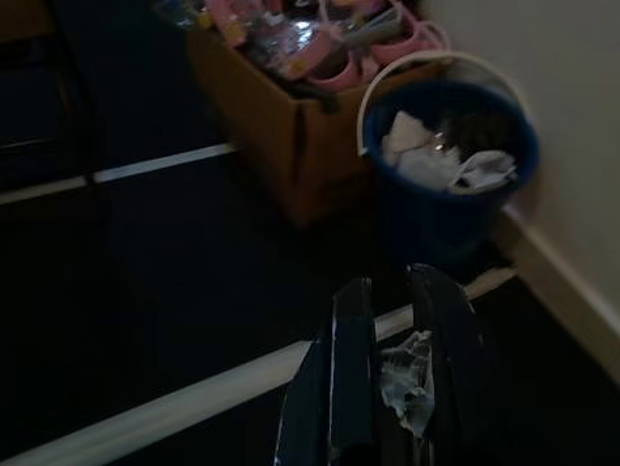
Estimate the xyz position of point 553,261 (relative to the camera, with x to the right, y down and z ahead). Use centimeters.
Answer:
(42.7, 4.9, 90.9)

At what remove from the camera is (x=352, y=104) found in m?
0.890

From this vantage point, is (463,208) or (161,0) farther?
(161,0)

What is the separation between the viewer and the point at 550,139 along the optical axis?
2.794 feet

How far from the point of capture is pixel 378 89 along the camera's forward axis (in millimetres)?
907

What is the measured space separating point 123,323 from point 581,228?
793 mm

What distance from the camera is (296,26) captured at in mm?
974

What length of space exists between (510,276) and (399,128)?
1.155ft

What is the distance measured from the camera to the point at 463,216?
32.42 inches

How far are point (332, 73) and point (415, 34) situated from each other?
0.160m

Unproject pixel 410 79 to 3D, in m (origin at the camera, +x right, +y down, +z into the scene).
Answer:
(0.179, -0.275, 0.937)

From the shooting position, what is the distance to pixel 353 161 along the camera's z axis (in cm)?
98.0

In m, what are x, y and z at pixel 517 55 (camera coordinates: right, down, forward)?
(0.349, -0.299, 0.868)

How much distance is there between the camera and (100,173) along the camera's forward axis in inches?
49.31

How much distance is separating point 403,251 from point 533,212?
0.809 ft

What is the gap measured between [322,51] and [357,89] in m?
0.107

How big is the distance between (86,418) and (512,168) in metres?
0.761

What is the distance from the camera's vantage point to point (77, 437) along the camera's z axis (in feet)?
2.761

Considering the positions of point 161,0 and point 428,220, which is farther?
point 161,0

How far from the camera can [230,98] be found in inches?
42.38
